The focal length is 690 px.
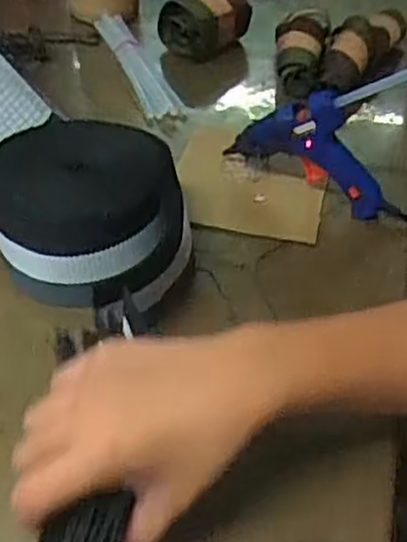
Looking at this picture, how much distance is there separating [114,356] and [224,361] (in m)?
0.05

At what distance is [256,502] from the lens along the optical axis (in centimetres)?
39.3

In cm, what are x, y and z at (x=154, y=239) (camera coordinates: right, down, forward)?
(-3.3, -2.1, 49.1)

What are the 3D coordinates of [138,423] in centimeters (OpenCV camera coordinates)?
(-2.9, 6.8, 30.2)

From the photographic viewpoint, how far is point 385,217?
573 mm

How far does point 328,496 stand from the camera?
392 mm

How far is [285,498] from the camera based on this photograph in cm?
39.4

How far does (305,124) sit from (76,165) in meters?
0.18

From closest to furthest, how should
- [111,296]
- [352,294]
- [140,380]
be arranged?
[140,380], [111,296], [352,294]

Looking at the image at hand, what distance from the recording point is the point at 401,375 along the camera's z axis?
1.134 feet

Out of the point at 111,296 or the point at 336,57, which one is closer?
the point at 111,296

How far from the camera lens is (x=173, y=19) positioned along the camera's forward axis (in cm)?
71.7

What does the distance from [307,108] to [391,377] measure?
0.27 m

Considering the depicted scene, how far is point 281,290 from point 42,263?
0.580 feet

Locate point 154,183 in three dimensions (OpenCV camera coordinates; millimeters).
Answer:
(-34, -62, 514)

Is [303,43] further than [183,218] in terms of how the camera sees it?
Yes

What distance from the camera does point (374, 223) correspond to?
570mm

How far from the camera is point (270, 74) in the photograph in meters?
0.74

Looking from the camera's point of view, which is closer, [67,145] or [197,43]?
[67,145]

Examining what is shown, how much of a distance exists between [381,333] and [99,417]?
0.491ft

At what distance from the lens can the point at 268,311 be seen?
0.53 metres

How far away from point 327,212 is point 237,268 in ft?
0.34

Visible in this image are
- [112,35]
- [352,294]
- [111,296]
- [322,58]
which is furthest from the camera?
[112,35]
